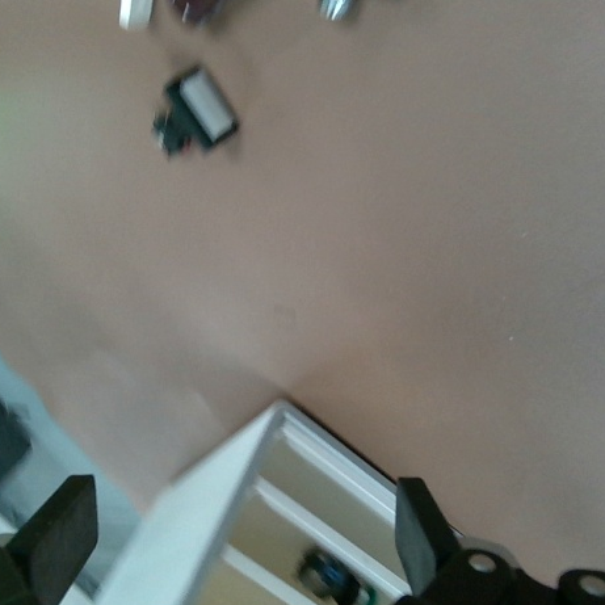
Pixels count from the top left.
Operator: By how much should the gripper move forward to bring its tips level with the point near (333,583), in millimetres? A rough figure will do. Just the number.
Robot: 304
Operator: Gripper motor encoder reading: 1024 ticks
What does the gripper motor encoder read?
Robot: 1024 ticks
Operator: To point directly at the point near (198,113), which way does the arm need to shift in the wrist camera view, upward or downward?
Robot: up
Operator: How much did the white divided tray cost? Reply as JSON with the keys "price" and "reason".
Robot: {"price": null, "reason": "The photo doesn't show what the tray cost."}
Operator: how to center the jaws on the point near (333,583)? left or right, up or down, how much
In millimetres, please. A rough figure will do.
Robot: 63 right and 226 down
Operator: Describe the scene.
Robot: A plain, brownish-beige surface fills most of the view, with a small dark object with a pale top lying on it and a few other items cut off at the top edge. Below is part of a white tray with dividers and a small dark item inside, and black gripper parts show in the bottom corners. The picture is somewhat blurry.
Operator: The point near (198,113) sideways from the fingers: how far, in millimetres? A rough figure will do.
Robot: 43 left
